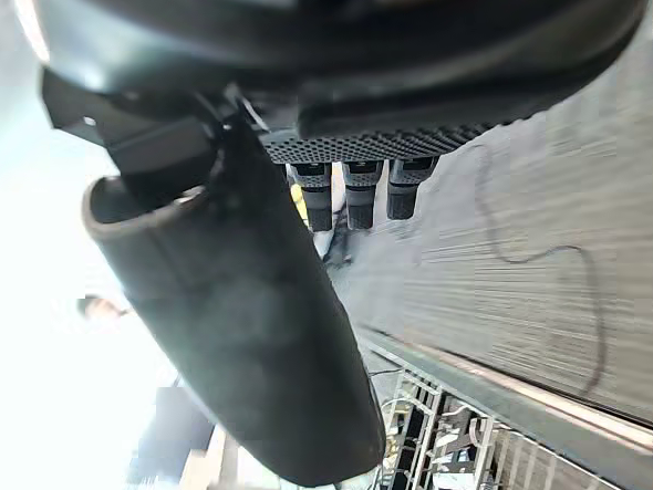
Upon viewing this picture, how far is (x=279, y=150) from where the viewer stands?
7.5cm

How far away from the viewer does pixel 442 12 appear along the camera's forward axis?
0.041 meters

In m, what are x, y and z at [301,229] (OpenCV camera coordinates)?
(-0.005, -0.003, 0.063)

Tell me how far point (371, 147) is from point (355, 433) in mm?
66

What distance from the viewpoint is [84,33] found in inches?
1.68

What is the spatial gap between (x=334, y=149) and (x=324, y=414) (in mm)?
58

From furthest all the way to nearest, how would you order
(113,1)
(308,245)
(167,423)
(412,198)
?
1. (167,423)
2. (412,198)
3. (308,245)
4. (113,1)

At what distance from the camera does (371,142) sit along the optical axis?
0.244 feet

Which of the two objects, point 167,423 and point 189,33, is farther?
point 167,423

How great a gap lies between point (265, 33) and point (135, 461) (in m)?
1.291

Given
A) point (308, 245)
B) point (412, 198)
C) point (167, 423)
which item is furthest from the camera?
point (167, 423)

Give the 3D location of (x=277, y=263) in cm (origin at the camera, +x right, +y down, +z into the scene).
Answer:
(-0.8, 0.3, 5.8)

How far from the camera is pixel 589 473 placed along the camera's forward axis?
0.544ft

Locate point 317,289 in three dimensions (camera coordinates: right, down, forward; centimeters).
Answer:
(-0.2, 0.9, 6.5)

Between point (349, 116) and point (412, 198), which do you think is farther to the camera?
point (412, 198)

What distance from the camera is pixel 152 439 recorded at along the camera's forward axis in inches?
40.40

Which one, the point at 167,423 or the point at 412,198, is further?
the point at 167,423

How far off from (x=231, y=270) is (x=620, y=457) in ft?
0.721

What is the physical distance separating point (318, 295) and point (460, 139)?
44 mm

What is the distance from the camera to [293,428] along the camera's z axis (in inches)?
2.68

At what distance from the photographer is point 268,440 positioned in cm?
6.8

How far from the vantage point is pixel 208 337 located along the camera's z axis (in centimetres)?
5.8

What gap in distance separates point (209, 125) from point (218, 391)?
47 millimetres
